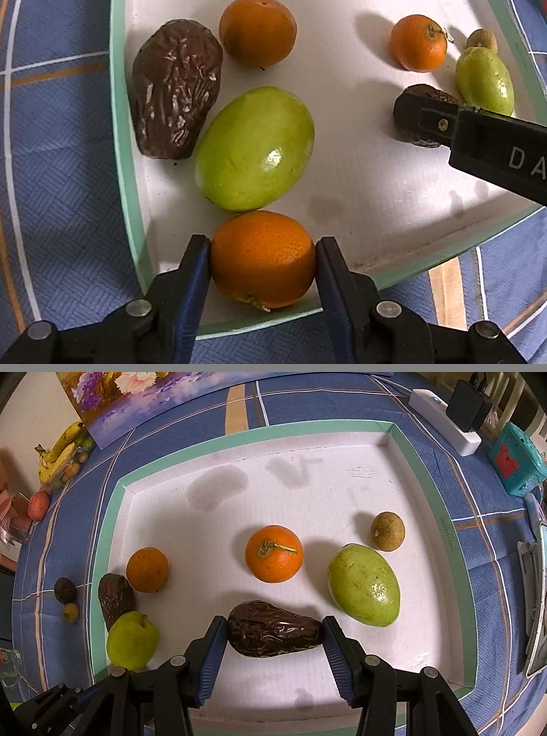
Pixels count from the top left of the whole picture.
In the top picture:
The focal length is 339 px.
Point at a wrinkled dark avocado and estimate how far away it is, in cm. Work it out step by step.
Pixel: (175, 90)
Endpoints: (130, 84), (218, 94)
Size in pixels = sqrt((218 - 130)^2 + (94 - 84)^2) = 89 px
Real size: about 3.5 cm
Depth = focal length * real size / size in pixels = 339 * 3.5 / 89 = 13.3 cm
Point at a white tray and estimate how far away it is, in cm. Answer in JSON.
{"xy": [120, 98], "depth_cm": 11.6}
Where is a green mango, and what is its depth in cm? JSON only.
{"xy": [253, 149], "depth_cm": 11.4}
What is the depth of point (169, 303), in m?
0.078
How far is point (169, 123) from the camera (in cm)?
12.3
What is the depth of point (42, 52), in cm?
13.8
